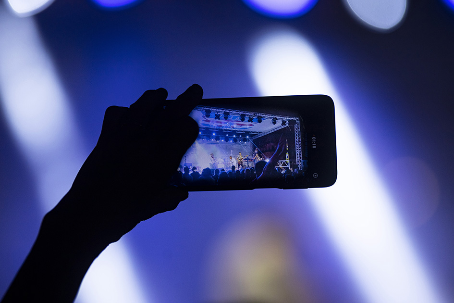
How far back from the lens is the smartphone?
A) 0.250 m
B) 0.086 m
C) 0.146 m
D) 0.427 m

A)

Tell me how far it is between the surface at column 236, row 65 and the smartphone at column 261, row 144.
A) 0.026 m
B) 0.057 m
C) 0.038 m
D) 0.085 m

D)

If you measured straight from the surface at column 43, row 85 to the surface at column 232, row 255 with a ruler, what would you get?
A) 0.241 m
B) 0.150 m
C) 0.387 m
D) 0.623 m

A)

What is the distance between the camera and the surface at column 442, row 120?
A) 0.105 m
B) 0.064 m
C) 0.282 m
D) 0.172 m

C)

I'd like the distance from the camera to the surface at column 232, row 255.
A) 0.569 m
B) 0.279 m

B)

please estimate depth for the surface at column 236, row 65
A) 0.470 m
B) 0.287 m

B)

